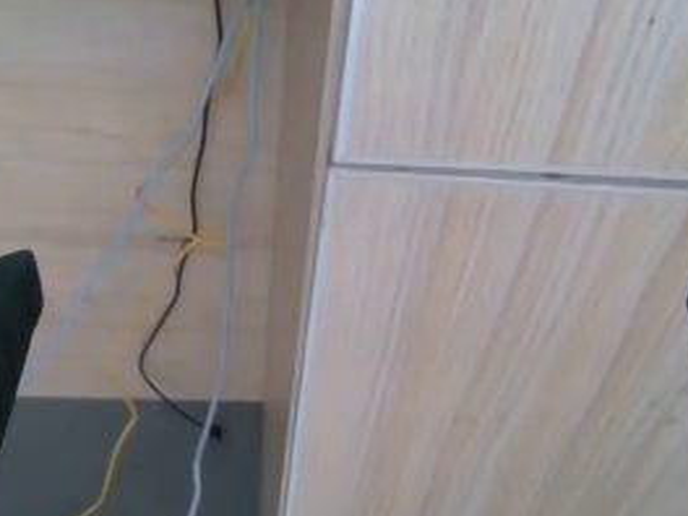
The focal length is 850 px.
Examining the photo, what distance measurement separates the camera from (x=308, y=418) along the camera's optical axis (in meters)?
0.473

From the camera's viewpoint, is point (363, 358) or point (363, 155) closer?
point (363, 155)

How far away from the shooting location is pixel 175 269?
102.5cm

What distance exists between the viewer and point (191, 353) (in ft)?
3.687

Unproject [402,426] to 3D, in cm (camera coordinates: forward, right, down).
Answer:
(48.7, 3.0, 9.7)

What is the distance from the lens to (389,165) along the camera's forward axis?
0.363 m

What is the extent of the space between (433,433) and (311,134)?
19.4cm

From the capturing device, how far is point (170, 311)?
1070 mm

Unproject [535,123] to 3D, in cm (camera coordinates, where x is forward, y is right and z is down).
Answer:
(35.6, 7.4, -5.1)

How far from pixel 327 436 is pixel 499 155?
202mm

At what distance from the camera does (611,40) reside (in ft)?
1.096

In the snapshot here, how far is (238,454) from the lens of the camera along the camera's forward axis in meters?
1.137

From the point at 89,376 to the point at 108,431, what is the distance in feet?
0.253

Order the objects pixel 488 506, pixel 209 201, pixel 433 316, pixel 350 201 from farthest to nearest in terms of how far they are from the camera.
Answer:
1. pixel 209 201
2. pixel 488 506
3. pixel 433 316
4. pixel 350 201

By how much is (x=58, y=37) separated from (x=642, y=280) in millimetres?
612

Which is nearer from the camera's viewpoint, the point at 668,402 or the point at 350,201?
the point at 350,201

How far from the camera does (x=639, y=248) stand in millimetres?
409

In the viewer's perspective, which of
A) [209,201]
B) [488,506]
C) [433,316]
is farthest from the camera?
[209,201]

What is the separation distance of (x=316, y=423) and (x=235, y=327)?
0.622 meters

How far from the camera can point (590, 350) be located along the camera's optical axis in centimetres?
45.6

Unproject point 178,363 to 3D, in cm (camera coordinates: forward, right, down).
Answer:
(113.6, -22.2, 14.5)

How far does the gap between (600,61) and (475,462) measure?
268 mm

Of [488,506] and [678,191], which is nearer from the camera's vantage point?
[678,191]
